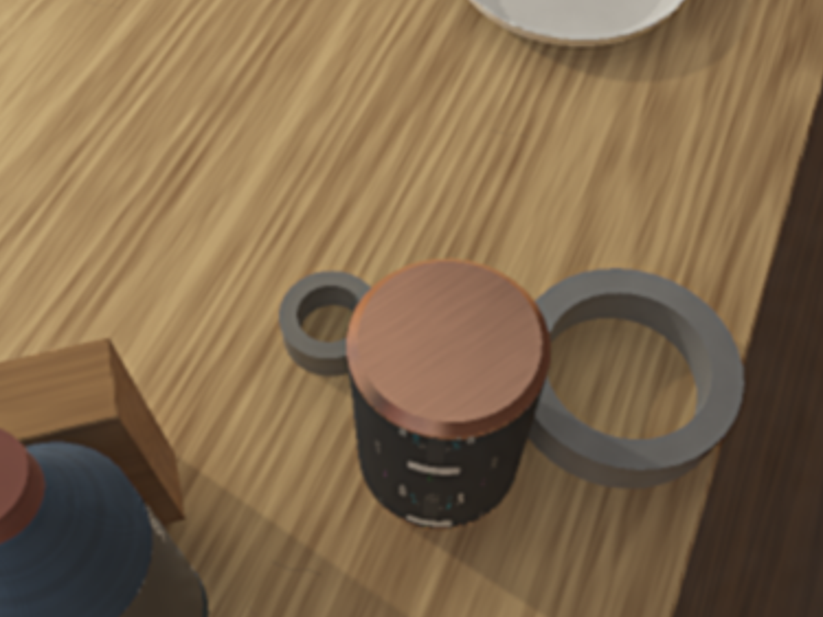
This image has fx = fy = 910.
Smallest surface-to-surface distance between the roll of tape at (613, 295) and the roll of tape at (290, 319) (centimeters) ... 6
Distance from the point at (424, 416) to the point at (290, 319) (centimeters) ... 14
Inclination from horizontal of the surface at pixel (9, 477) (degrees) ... 0
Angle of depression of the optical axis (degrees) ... 59
